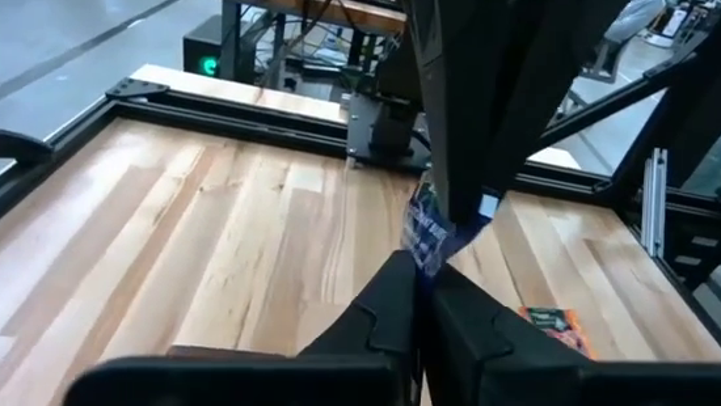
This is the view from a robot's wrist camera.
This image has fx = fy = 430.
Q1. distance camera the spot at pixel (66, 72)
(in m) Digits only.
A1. 2.515

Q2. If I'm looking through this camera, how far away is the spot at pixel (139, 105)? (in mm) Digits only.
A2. 578

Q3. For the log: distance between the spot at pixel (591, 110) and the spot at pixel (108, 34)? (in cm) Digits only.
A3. 347.8

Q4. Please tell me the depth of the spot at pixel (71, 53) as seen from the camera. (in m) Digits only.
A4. 2.734

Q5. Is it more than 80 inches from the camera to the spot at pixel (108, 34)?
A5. Yes

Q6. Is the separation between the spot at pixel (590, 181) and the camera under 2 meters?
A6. Yes

